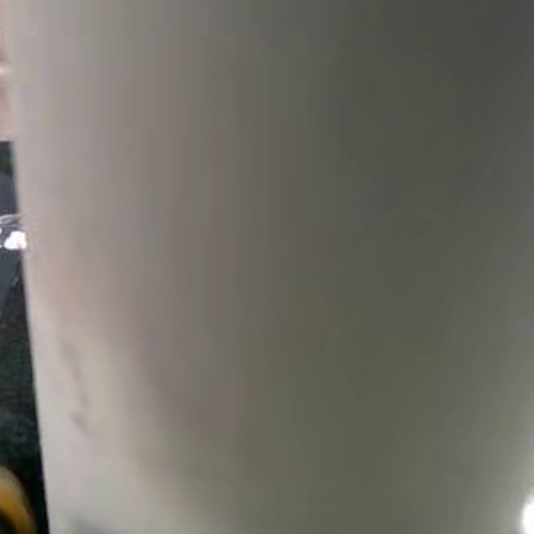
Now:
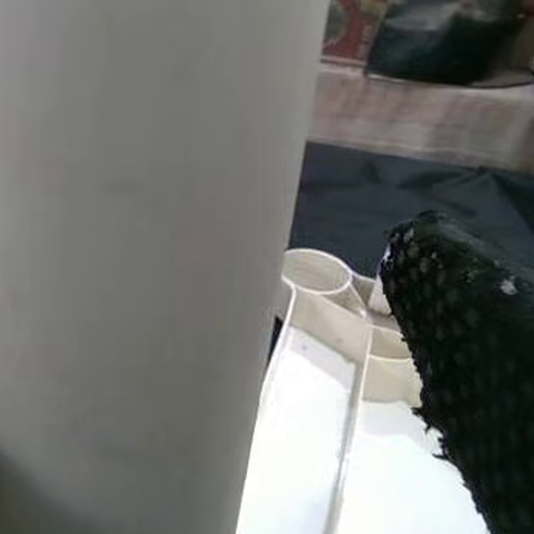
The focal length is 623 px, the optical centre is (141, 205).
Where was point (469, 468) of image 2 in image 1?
on the gripper
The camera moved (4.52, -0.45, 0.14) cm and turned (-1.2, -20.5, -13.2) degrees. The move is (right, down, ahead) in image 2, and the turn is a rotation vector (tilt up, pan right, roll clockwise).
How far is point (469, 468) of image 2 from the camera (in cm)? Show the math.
In image 1: it moves with the camera, so can't triangulate
Depth by eye ~ 7.6 cm
